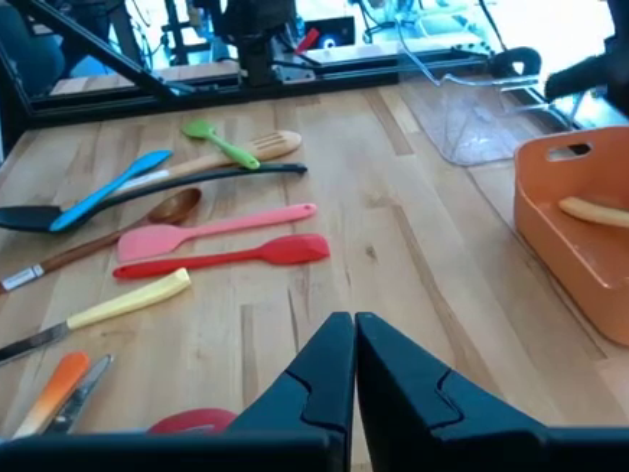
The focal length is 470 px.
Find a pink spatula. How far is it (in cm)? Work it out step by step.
Pixel: (150, 240)
Opposite edges: (118, 248), (313, 203)
Apparent size = √((313 - 118)² + (248 - 203)²) = 200 px
Actual size ≈ 20.7 cm
Distance = focal length × actual size / apparent size = 470 × 20.7 / 200 = 48.6 cm
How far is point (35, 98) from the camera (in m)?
0.725
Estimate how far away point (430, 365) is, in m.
0.079
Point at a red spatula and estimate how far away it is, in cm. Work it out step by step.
Pixel: (292, 250)
Opposite edges: (114, 275), (326, 245)
Apparent size = √((326 - 114)² + (275 - 245)²) = 214 px
Actual size ≈ 20.5 cm
Distance = focal length × actual size / apparent size = 470 × 20.5 / 214 = 45.0 cm
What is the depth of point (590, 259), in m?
0.426
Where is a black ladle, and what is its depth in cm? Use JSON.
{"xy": [28, 218], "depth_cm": 49.1}
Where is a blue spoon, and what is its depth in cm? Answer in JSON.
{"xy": [150, 159], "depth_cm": 59.4}
